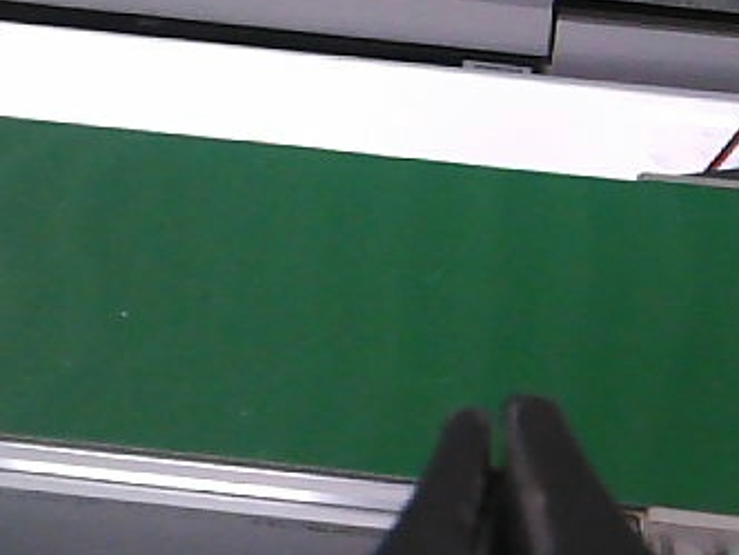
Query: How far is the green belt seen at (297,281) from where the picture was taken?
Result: Its depth is about 366 mm.
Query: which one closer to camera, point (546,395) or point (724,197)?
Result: I'd say point (546,395).
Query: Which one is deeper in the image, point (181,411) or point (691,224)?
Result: Point (691,224) is more distant.
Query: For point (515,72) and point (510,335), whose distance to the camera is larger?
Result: Probably point (515,72).
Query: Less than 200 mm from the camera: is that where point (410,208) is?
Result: nope
